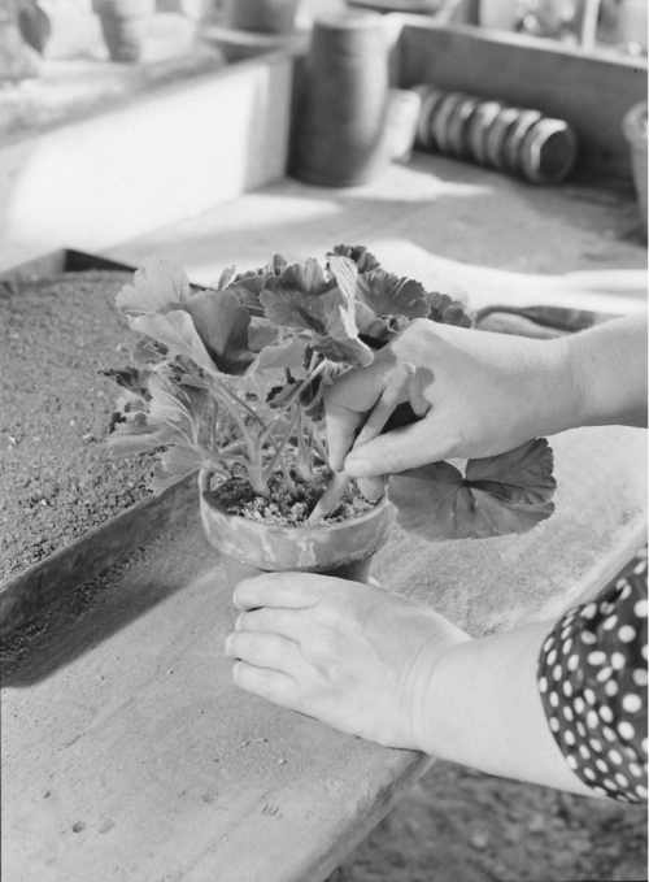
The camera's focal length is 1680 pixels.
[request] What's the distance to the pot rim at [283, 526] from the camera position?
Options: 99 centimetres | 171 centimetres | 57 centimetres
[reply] 99 centimetres
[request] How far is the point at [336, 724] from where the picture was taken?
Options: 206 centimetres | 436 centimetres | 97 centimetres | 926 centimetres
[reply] 97 centimetres
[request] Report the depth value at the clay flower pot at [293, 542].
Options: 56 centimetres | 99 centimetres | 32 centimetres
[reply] 99 centimetres
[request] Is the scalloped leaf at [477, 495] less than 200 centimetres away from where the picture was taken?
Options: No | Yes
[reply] Yes
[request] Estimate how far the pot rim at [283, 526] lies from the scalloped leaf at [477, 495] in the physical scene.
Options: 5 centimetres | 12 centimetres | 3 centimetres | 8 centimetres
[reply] 12 centimetres
